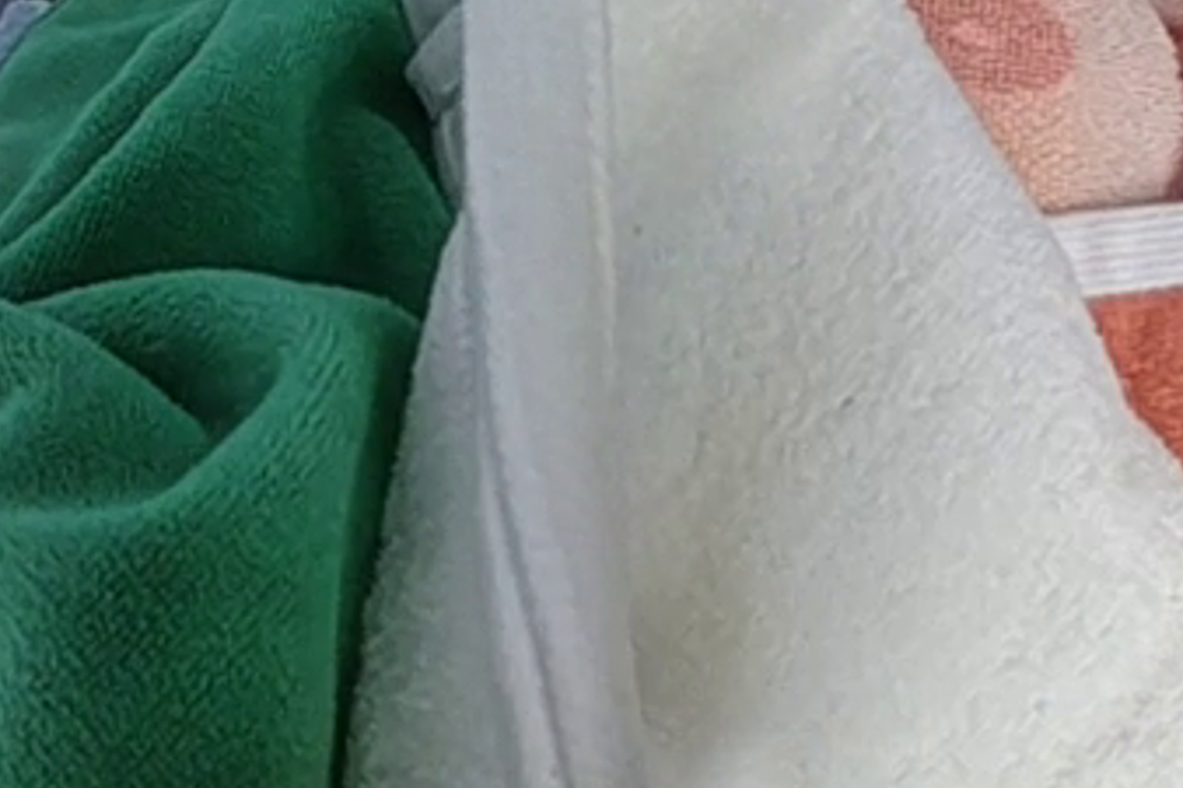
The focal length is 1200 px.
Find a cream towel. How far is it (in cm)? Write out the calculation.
Position in the image: (866, 583)
Edges: (364, 655), (1040, 218)
Span in the image = √((1040 − 364)² + (655 − 218)²) = 805 px
Actual span ≈ 10.4 cm
Depth = focal length × actual span / span in the image = 1200 × 10.4 / 805 = 15.5 cm
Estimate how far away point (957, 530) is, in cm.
14.4
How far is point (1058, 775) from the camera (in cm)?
14.1
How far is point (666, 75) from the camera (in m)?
0.150
